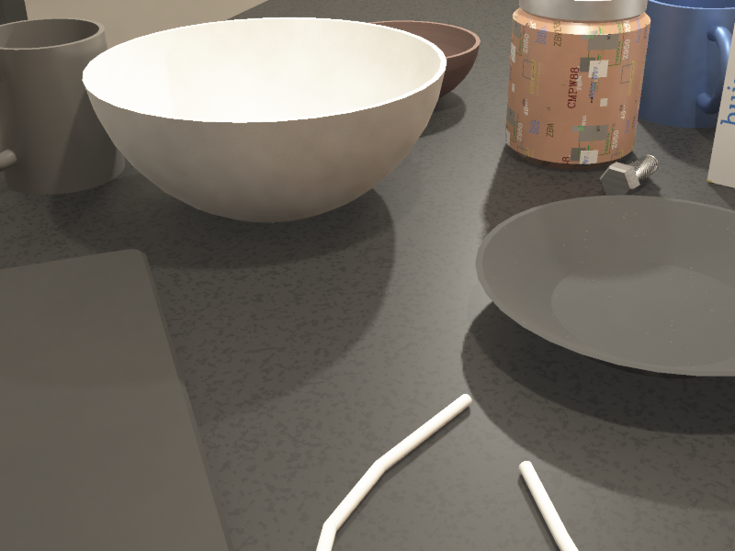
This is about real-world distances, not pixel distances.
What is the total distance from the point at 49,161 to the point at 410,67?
0.713ft

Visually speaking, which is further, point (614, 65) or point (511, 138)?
point (511, 138)

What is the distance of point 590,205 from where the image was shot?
0.474 metres

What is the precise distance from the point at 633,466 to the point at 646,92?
0.374m

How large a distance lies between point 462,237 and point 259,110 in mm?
180

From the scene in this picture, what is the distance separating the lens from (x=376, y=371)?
0.386 metres

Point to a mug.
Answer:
[686,61]

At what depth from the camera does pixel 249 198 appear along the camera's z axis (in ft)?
1.522

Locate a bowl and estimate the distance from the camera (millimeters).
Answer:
(267, 87), 600 millimeters

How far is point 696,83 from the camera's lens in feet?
2.022

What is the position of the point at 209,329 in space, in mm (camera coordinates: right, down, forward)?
(-70, 24, 416)

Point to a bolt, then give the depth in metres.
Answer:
(627,175), 0.521 metres

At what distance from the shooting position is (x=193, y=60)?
58.4cm

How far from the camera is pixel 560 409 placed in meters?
0.362

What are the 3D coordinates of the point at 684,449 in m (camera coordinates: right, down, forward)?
(0.115, 0.063, 0.340)

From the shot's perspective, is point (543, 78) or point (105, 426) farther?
point (543, 78)

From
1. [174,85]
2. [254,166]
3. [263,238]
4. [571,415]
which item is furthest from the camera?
[174,85]

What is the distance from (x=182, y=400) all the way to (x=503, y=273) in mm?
157

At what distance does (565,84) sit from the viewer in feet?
1.775

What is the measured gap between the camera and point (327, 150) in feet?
1.458
